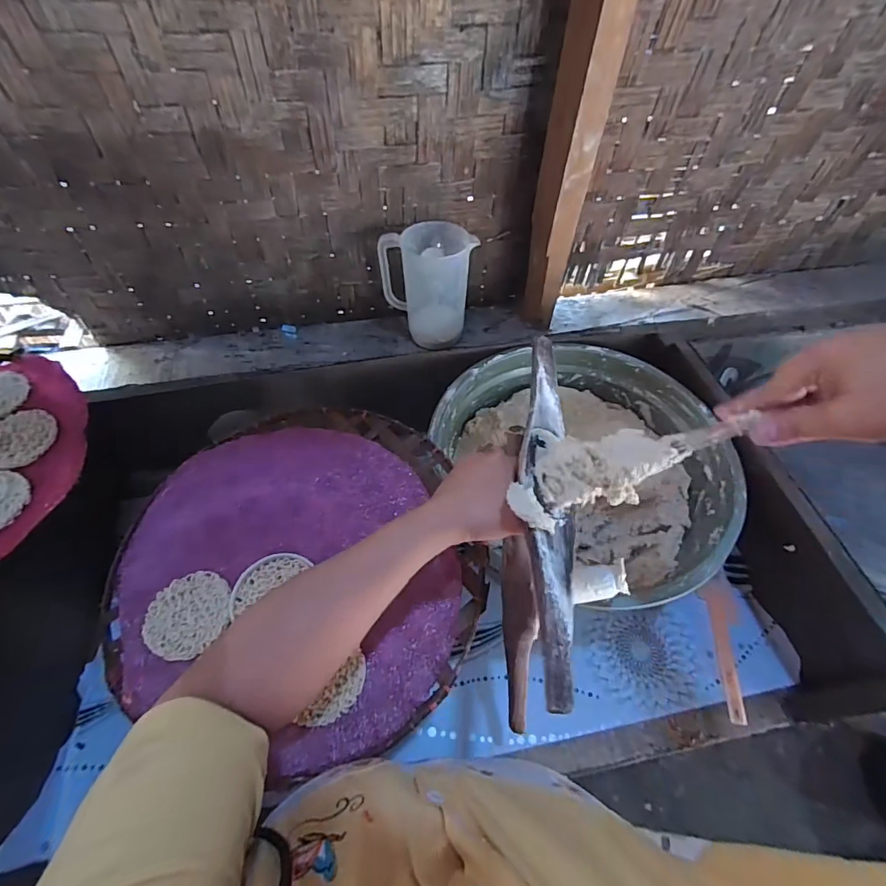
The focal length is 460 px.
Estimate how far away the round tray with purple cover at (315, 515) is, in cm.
48.9
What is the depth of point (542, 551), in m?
0.323
